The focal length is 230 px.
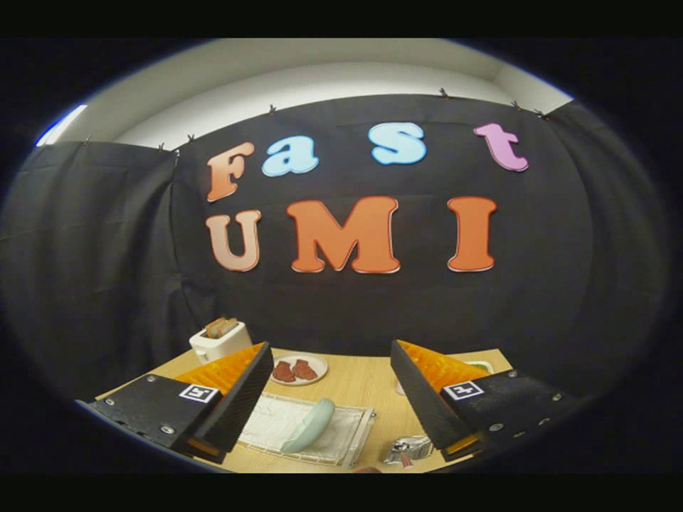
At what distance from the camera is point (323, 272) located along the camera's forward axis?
78.6cm

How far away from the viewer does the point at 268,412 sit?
438 millimetres

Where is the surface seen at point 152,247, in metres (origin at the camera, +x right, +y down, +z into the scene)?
(-0.897, -0.057, 0.847)

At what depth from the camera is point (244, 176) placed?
84.9 cm

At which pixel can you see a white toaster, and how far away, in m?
[218, 342], 0.571 m

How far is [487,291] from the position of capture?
2.151 ft

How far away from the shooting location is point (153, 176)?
0.849m

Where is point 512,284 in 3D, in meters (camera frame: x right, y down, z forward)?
(0.591, 0.101, 0.639)

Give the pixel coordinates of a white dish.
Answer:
(298, 368)

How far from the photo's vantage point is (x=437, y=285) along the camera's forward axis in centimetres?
69.6

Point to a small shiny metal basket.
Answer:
(407,449)

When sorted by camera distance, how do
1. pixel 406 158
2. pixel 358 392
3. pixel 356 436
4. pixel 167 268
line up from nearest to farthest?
pixel 356 436 → pixel 358 392 → pixel 406 158 → pixel 167 268

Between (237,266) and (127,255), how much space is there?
22.22 inches

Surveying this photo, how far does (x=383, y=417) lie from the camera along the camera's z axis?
1.407 feet

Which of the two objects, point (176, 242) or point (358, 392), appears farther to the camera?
point (176, 242)

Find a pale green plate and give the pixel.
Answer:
[309,426]

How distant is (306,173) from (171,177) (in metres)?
0.819

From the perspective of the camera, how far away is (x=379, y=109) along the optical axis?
69.7 centimetres

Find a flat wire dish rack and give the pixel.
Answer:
[353, 437]

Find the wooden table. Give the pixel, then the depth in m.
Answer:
[361, 389], 0.553 m

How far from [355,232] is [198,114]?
4.251 feet

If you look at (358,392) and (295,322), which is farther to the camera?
(295,322)

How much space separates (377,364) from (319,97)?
3.881 ft
